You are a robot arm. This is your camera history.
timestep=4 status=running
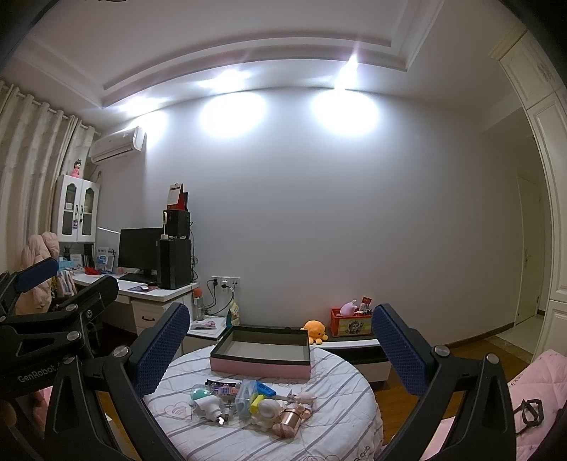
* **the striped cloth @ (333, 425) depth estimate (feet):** 1.0
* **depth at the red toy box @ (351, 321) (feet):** 4.7
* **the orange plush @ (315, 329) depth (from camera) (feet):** 4.5
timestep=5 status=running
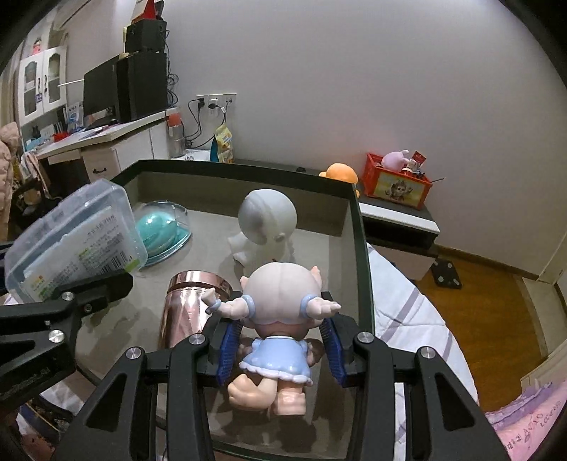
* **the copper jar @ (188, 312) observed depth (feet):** 0.4
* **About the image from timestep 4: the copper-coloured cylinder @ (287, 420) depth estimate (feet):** 1.0
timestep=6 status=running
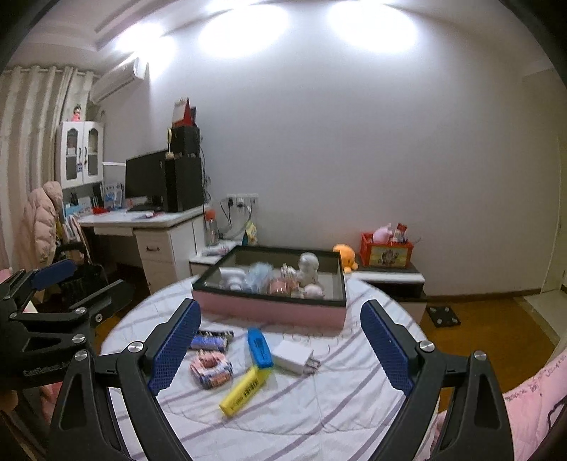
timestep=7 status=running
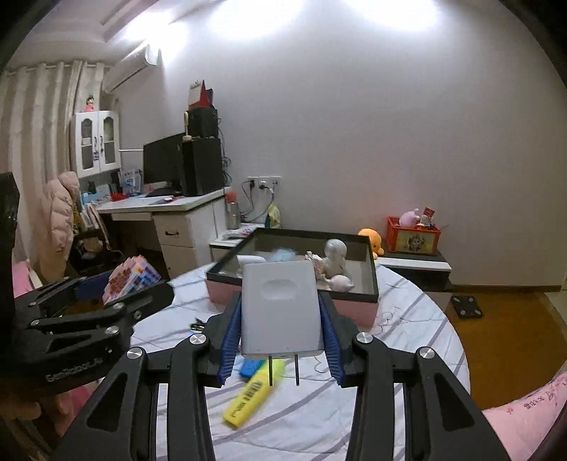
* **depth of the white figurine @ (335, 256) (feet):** 1.4
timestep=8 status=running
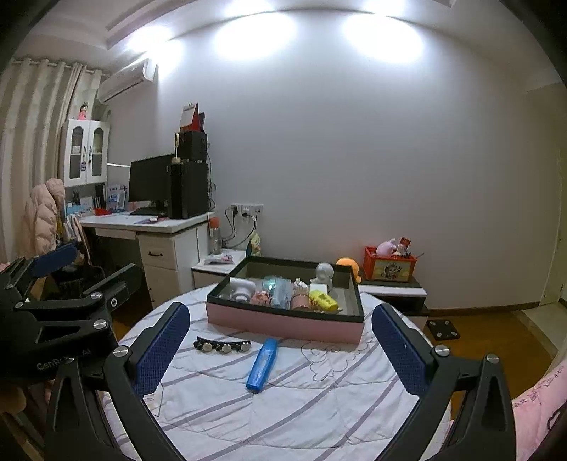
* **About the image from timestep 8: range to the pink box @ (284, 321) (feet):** 1.1
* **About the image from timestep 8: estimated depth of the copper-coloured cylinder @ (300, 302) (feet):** 1.3
